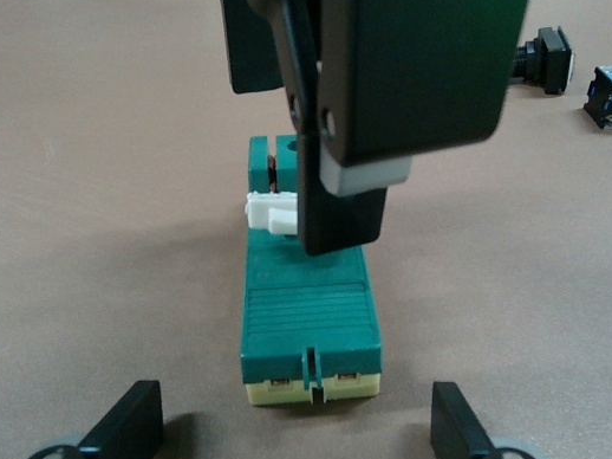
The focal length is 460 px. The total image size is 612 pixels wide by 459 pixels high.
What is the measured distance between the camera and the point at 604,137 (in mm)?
280

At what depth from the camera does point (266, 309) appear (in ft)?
0.491

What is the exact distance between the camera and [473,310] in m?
0.182

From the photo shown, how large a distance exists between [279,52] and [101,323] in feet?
0.448

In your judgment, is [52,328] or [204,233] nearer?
[52,328]

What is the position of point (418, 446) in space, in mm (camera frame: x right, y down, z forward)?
(36, 68, 141)

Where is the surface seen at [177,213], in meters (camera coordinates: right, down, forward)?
(-0.066, -0.008, 0.241)

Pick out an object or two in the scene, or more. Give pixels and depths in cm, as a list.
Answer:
- block (306, 314): 14.7 cm

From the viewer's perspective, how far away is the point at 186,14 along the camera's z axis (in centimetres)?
51.6

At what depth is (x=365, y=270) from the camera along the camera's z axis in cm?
16.0

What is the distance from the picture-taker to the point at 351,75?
79 mm

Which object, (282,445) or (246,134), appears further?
(246,134)

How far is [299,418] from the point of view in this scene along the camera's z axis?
0.151 metres

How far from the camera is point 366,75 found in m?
0.079

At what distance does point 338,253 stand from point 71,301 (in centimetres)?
11.8

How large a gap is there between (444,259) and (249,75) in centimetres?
11.5

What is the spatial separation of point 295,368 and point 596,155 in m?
0.233

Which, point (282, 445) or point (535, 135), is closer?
point (282, 445)
